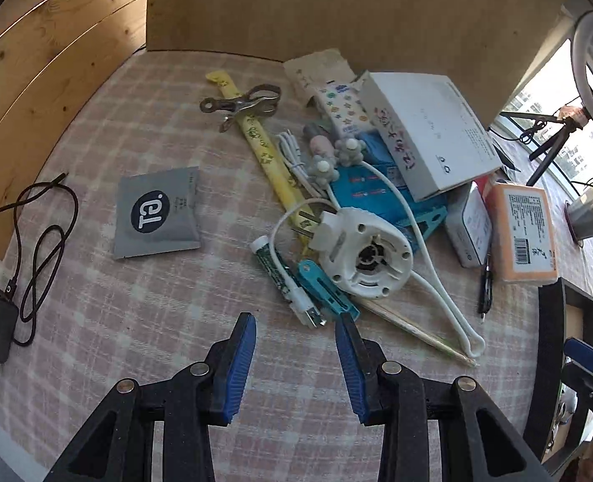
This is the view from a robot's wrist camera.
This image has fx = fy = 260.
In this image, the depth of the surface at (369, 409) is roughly 68 millimetres.
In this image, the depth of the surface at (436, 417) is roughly 62 millimetres.
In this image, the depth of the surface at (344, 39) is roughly 254 millimetres.
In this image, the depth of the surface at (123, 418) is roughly 49 millimetres.
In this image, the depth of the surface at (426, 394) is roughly 69 millimetres.
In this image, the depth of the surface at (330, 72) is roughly 225 millimetres.
